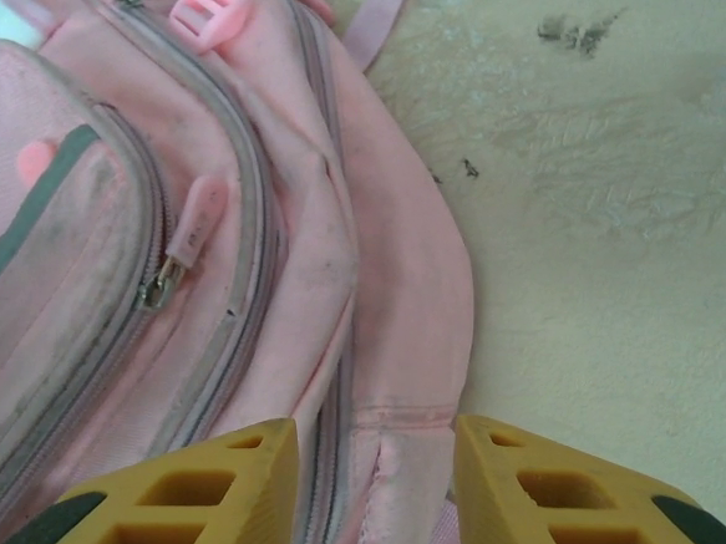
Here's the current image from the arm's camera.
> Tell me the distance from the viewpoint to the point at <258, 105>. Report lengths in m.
0.18m
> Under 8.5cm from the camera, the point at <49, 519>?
yes
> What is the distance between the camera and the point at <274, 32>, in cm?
20cm
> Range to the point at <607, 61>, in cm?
20cm
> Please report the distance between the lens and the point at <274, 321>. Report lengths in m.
0.15m
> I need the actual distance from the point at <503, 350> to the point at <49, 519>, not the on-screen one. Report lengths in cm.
17cm
